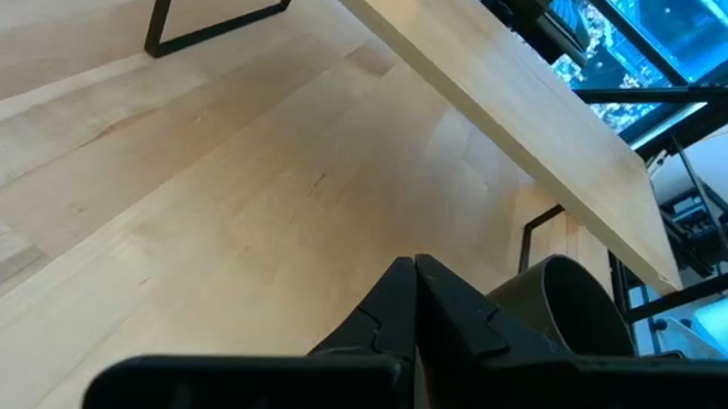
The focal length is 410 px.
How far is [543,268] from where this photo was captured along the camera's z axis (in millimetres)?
217

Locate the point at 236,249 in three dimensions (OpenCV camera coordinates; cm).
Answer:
(-8.3, 2.9, 26.8)

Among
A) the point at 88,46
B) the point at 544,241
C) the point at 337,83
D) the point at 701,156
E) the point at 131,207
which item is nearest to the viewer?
the point at 131,207

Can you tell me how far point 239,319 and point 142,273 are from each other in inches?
2.35

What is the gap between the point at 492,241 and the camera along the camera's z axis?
44.3cm

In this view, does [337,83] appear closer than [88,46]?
No

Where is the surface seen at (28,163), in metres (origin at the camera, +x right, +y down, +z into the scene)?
(-0.184, -0.023, 0.224)

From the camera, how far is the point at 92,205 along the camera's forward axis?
0.231 metres

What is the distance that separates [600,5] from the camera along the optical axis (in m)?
2.839

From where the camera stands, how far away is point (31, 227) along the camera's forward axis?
20.9 cm

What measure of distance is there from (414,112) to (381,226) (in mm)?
202

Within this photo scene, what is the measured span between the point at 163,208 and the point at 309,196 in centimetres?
11.0

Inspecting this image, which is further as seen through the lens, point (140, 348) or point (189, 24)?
point (189, 24)

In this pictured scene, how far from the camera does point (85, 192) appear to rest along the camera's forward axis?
23.3cm

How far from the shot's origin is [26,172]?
0.726 ft

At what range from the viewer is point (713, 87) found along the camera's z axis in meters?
0.631

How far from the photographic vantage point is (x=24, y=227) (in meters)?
0.207

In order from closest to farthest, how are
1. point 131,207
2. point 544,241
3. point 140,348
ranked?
1. point 140,348
2. point 131,207
3. point 544,241

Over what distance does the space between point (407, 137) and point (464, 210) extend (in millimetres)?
102

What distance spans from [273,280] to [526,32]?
37.88 inches

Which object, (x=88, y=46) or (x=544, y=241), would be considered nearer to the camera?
(x=88, y=46)

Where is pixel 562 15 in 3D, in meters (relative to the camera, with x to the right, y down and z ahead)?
(0.488, -0.464, 1.002)

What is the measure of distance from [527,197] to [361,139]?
27.1 centimetres
